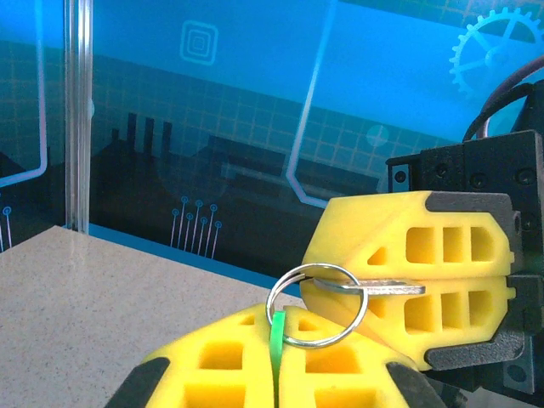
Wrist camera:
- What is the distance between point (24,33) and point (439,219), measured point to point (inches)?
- ~30.1 inches
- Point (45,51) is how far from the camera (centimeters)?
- ~63.8 centimeters
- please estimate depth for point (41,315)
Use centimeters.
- ~54.3 centimeters
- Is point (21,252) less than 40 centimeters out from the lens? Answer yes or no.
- No
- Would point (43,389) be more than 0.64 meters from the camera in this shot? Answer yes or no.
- No
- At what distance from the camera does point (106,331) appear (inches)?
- ~21.4 inches
